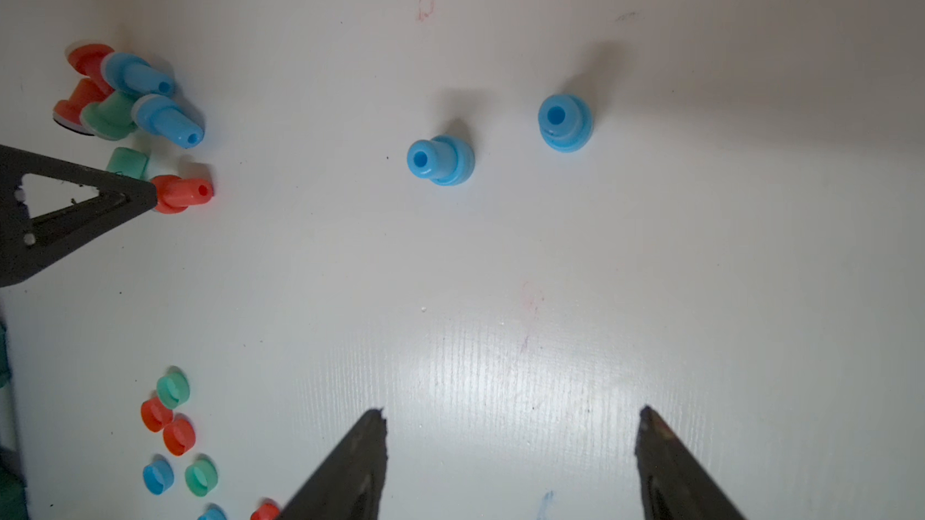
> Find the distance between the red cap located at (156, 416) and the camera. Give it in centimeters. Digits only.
31.0
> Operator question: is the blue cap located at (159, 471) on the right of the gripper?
No
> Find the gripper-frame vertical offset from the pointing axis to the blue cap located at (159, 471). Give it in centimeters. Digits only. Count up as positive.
-22.7
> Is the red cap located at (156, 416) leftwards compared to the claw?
Yes
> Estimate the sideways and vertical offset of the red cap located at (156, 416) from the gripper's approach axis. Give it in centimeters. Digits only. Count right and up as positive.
[-30.0, -18.4]
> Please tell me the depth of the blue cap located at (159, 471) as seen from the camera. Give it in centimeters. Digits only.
31.4
